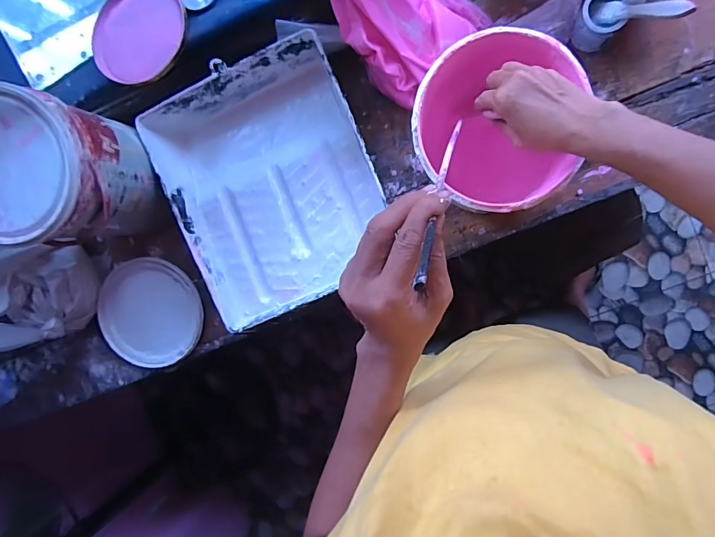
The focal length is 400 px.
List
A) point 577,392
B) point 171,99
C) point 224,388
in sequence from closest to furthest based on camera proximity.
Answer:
point 577,392, point 171,99, point 224,388

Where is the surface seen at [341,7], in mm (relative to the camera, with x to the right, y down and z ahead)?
(-17, -325, 510)

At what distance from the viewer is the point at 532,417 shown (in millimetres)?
253

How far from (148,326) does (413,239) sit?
24.63 inches

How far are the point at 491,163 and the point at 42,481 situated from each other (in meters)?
1.189

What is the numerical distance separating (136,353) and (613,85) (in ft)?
2.811

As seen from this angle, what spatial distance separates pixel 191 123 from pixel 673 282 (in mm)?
1365

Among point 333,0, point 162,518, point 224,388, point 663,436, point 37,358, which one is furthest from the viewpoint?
point 224,388

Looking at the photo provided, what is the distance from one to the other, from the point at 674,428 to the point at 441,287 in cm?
14.9

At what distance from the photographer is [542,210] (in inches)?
22.29

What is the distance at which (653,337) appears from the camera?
118.4 cm

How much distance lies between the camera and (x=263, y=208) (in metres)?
0.630

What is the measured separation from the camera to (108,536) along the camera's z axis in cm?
106.5

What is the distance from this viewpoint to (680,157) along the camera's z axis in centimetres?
28.0

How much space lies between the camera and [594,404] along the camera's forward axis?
0.232 metres

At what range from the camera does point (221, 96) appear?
61.6cm

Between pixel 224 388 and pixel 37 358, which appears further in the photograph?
pixel 224 388

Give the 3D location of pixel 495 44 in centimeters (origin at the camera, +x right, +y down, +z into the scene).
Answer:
(14.2, -22.8, 39.8)

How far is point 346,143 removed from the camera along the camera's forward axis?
0.593 metres

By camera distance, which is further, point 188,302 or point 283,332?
point 283,332

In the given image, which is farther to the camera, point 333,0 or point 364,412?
point 333,0

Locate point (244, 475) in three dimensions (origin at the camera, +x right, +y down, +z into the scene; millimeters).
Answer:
(-390, 729, 1482)

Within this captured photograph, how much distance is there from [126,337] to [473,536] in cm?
69.0
